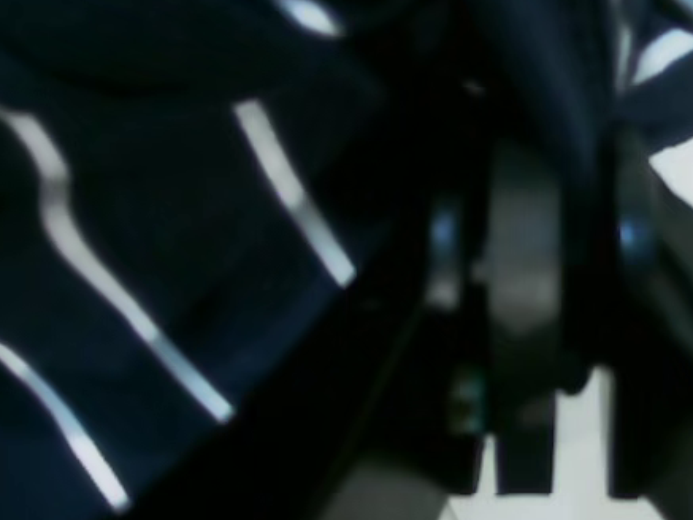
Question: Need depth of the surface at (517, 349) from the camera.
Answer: 92 millimetres

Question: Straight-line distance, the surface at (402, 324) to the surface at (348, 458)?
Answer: 18 millimetres

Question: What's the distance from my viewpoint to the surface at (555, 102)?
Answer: 100 millimetres

